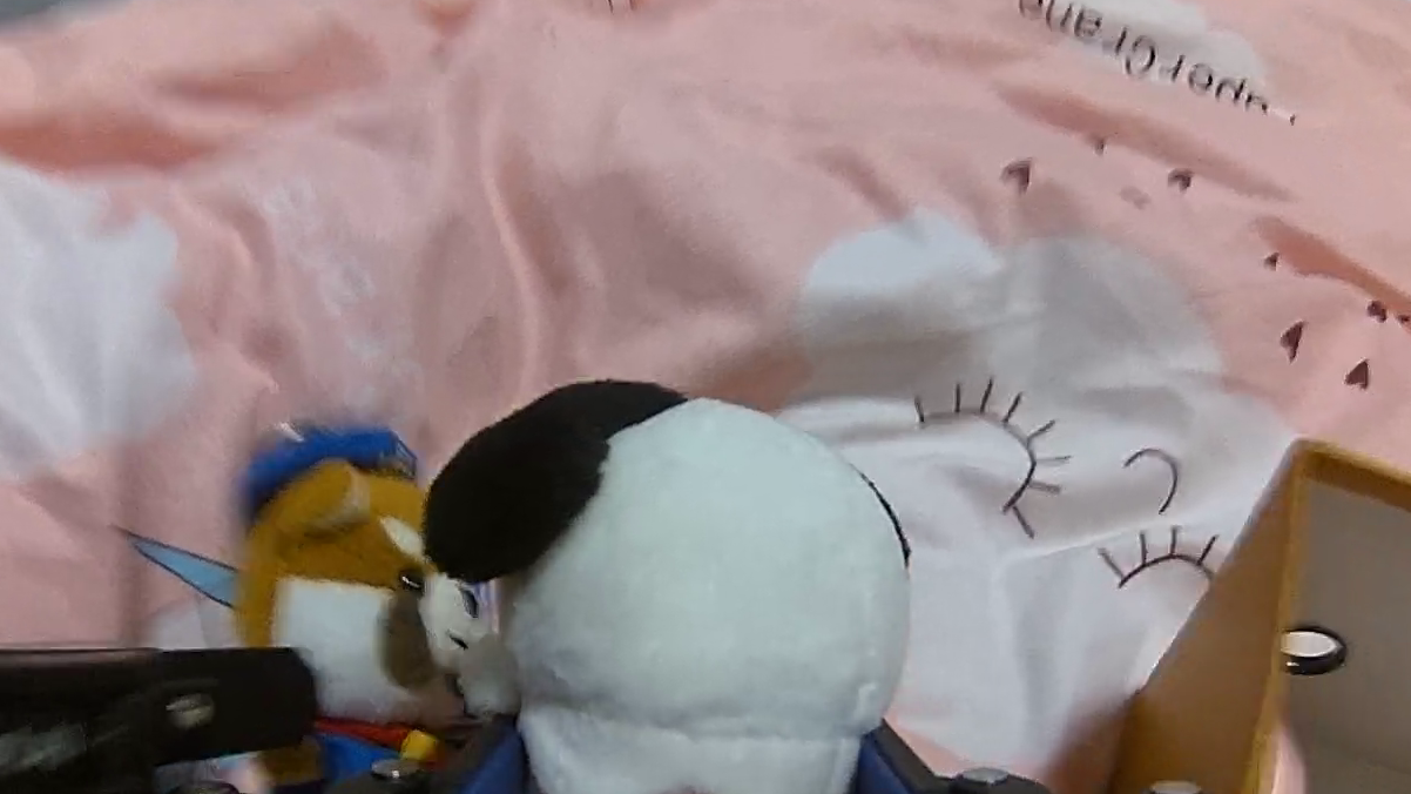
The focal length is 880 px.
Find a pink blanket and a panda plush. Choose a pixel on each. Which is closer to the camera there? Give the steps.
Pink blanket: pixel (998, 156), depth ≈ 26.3 cm
Panda plush: pixel (704, 580), depth ≈ 12.0 cm
Comparison: 12.0 < 26.3
Answer: panda plush
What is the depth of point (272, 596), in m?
0.178
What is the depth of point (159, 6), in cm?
26.7
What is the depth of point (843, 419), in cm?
26.2
